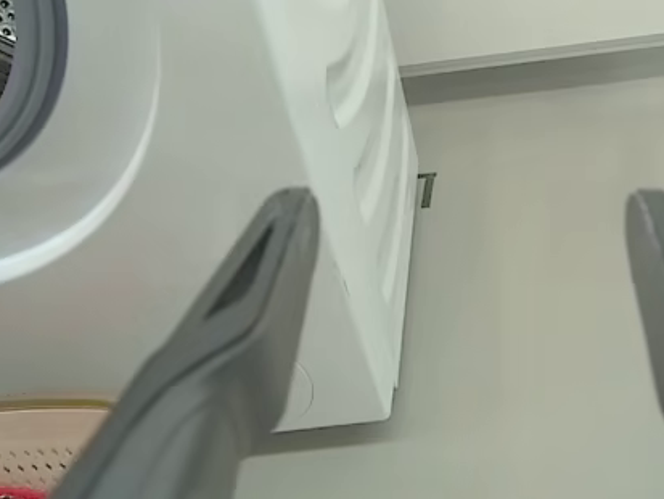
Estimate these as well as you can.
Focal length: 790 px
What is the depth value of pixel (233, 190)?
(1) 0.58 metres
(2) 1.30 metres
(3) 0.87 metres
1
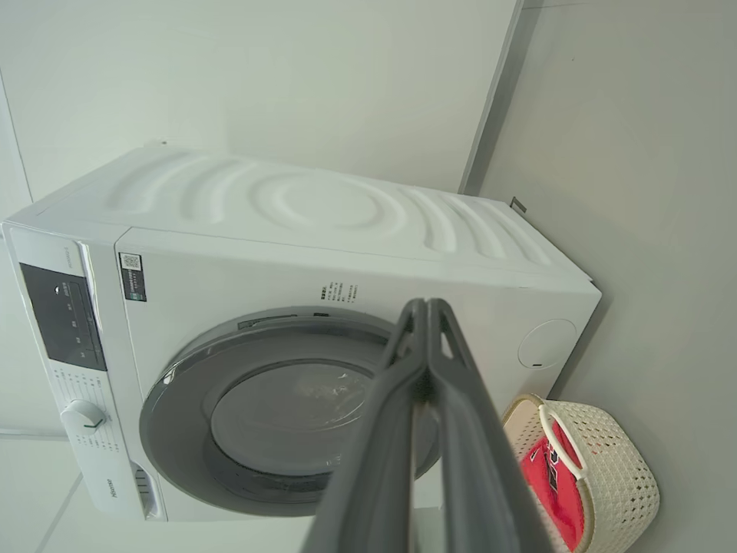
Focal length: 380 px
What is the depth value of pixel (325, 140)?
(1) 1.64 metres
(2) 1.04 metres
2
